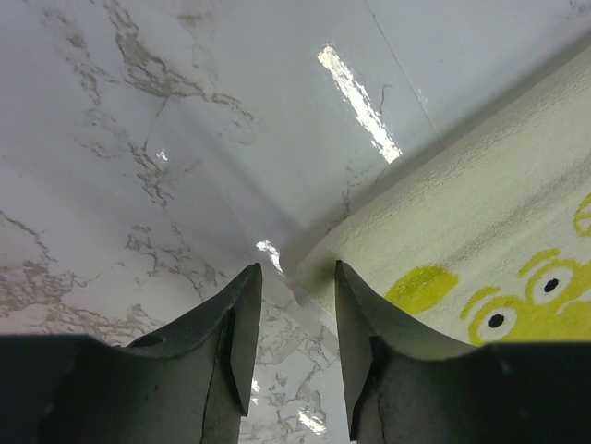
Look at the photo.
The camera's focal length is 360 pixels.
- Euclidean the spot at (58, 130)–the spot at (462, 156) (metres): 0.154
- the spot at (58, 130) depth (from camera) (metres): 0.119
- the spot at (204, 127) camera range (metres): 0.129
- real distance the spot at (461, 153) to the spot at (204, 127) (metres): 0.106
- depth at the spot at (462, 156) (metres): 0.154
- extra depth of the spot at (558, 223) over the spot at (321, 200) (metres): 0.025
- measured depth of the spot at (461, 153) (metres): 0.154
